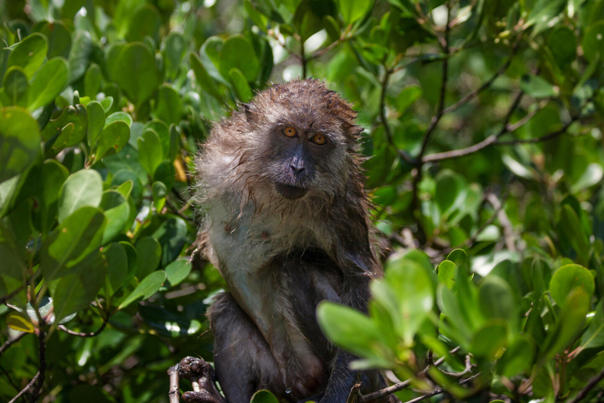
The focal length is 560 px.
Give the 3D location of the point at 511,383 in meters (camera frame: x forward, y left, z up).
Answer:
(1.80, -0.66, -0.57)

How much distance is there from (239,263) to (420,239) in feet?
5.29

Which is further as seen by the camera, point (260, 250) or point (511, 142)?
point (511, 142)

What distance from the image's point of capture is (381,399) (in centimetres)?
290

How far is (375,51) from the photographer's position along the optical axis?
3.43m

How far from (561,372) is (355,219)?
1.32m

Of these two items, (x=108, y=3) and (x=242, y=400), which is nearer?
(x=242, y=400)

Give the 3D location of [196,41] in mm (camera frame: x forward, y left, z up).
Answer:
(4178, 804, 1215)

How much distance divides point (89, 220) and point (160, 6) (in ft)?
10.2

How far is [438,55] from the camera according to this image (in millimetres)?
3591

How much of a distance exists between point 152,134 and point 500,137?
316cm

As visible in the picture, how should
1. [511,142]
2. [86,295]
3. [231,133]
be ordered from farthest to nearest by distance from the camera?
1. [511,142]
2. [231,133]
3. [86,295]

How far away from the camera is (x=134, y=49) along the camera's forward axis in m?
3.05

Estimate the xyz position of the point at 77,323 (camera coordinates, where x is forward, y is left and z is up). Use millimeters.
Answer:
(2915, 1170, -631)

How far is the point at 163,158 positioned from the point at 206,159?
334mm

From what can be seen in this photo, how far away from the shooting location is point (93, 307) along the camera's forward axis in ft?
8.69

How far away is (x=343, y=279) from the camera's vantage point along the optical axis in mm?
3060

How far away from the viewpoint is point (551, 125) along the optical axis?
4266mm

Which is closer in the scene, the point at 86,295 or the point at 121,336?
the point at 86,295

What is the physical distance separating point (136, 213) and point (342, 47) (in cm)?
224

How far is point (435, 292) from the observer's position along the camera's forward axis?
195cm

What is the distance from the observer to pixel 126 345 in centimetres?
344

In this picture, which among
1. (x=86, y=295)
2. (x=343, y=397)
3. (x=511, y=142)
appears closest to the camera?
(x=86, y=295)
